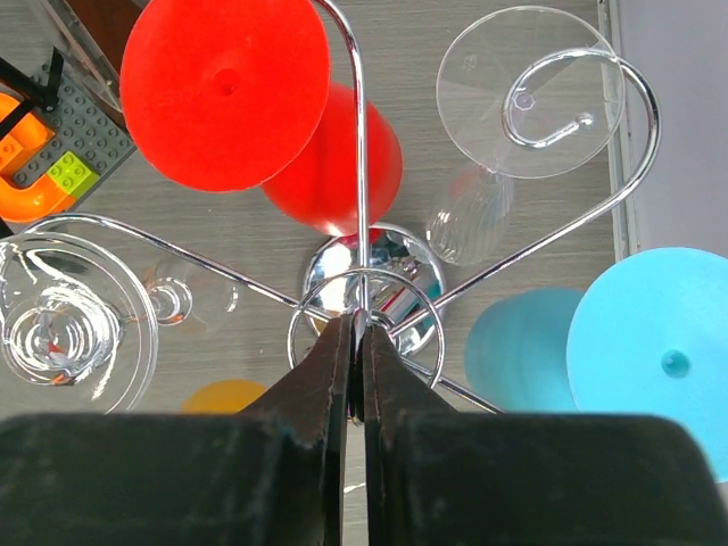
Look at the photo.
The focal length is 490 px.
Quick sanity check: the spot at pixel [314, 356] more than 0.05 m out from the camera?
yes
the depth at the spot at pixel [303, 295] (metres)?
0.505 m
Estimate how far from the lens the spot at pixel [678, 237] is. Give it in metres.
0.488 m
Find the depth of the spot at pixel [16, 180]. Give it in metres.
0.488 m
how far away is the spot at pixel [15, 206] from the camera in this shot
Give it in metres.
0.481 m
i need the depth for the spot at pixel [307, 247]
Give it in metres.
0.512 m
